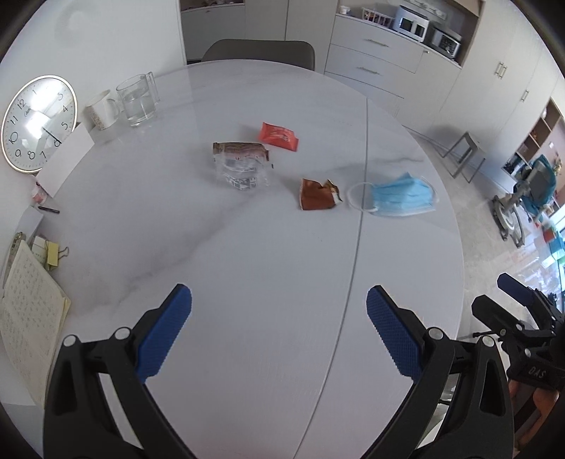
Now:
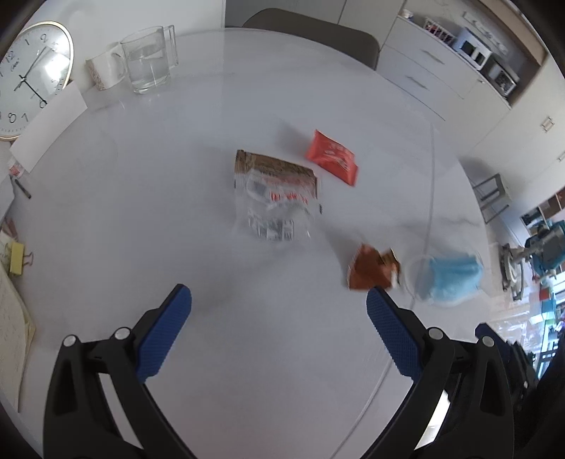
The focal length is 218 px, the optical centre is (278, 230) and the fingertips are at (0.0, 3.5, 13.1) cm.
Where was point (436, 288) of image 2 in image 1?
[378, 201]
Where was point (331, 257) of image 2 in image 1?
[286, 193]
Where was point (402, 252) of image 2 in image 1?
[342, 183]
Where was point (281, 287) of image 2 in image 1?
[254, 215]
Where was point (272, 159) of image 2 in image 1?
[235, 143]
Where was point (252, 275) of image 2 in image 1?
[233, 211]
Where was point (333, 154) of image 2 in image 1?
[276, 133]
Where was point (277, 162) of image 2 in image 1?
[238, 144]
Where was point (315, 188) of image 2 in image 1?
[267, 155]
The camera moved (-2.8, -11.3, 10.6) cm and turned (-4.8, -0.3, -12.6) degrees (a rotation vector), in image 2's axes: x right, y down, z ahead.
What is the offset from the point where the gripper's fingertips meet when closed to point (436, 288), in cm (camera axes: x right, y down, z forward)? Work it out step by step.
Match in image 1: (378, 201)
Lens distortion: too large to triangulate
Depth by eye ≈ 21.9 cm
Right of the camera ≈ 20.3 cm
Down from the camera ≈ 7.6 cm
From the fingertips = (right, down, depth) - fingertips = (20.3, 7.6, 21.9) - (0.0, 3.5, 13.1) = (20.3, 4.1, 8.8) cm
Between the fingers? no
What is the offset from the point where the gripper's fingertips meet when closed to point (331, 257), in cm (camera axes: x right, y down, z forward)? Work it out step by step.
Match in image 1: (286, 193)
Lens distortion: small
Corrected for the turn = (286, 193) rotated by (4.8, 0.3, 12.6) degrees = (297, 177)
Parallax in y = 177 - 257 = -80 px
Pixels from centre = 177 - 230 = -53 px
Depth = (focal length * move down - pixels from centre * move ahead) / parallax = (218 * (-11.3) - (-53) * 10.6) / (-80) = (-2463.4 - (-561.8)) / (-80) = -1901.6 / (-80) = 23.8 cm
Right of the camera ≈ 5.9 cm
Down from the camera ≈ 3.1 cm
From the fingertips = (right, down, depth) - fingertips = (5.9, 3.1, 23.8) - (0.0, 3.5, 13.1) = (5.9, -0.4, 10.7) cm
Between the fingers? no
